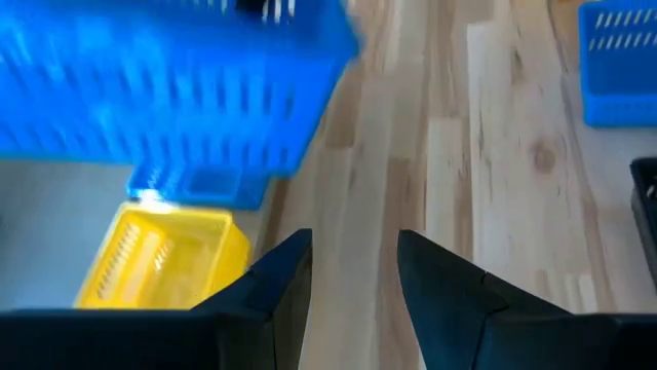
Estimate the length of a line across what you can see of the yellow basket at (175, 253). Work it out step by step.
Physical size ≈ 15.8 cm
Edges: (97, 255), (250, 256)
Size in pixels = √((250 − 97)² + (256 − 255)²) = 153 px
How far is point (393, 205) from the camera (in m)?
0.356
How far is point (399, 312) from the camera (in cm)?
30.7
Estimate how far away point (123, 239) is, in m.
0.354
